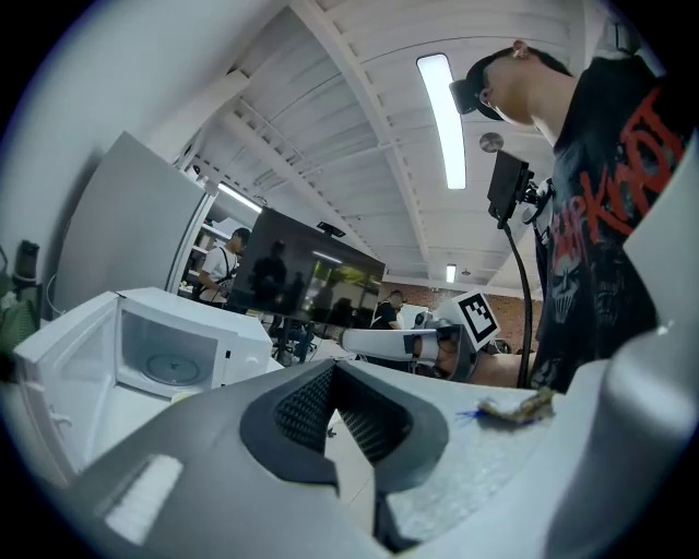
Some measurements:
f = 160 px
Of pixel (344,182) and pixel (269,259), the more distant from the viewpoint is pixel (344,182).
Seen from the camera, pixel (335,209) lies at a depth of 3.06 m.
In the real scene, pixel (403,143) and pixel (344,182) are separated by 1.21 m, point to point.
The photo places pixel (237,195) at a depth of 2.35 m.
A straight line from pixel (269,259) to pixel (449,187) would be 1.72 m long.
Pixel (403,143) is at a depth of 1.26 m.
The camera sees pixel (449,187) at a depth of 1.35 m.
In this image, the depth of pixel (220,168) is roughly 2.30 m.
